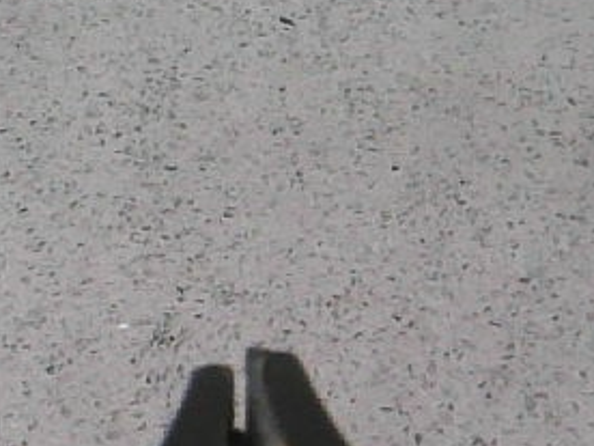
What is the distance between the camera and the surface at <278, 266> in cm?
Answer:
31.1cm or so.
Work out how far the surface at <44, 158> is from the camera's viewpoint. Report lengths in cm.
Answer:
Close to 32.9cm.
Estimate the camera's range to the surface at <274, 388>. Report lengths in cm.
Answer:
Depth: 10.5cm.
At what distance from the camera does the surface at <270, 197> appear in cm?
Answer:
Estimated at 32.6cm.
